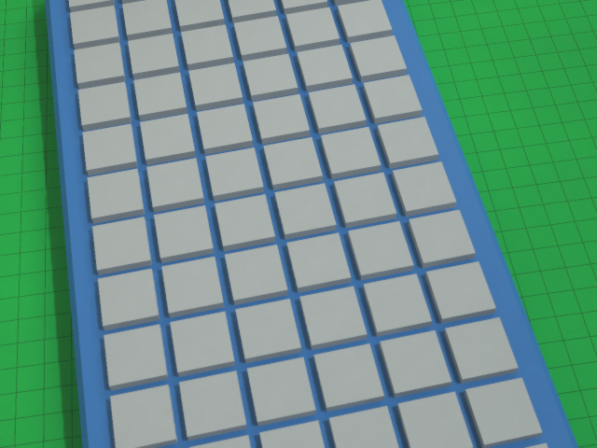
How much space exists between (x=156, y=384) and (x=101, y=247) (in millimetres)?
48

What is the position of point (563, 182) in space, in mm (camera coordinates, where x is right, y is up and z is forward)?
(89, 14, 311)

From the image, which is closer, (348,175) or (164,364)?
(164,364)

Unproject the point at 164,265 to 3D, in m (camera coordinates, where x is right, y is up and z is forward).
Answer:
(-0.040, -0.013, 0.281)

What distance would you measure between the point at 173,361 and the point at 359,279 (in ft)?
0.20

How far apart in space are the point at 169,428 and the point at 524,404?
9.5cm

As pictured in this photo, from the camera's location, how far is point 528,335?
265 mm

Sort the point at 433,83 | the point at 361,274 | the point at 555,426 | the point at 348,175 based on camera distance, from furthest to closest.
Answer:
the point at 433,83
the point at 348,175
the point at 361,274
the point at 555,426

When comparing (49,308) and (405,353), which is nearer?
(405,353)

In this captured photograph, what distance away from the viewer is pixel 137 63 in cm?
32.3

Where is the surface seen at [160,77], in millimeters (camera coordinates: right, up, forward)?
(-47, 50, 319)

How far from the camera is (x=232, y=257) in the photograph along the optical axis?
0.28 metres

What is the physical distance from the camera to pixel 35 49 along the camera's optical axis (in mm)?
352

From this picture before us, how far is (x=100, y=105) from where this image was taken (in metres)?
0.31

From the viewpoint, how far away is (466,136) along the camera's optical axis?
32.3 centimetres

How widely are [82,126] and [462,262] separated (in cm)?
13.2

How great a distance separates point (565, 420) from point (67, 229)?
15.8cm

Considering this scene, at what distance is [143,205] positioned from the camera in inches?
11.49

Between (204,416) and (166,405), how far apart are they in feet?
0.04

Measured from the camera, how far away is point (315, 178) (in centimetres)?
29.5

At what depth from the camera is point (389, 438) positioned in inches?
9.69

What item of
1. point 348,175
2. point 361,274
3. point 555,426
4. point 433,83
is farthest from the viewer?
point 433,83
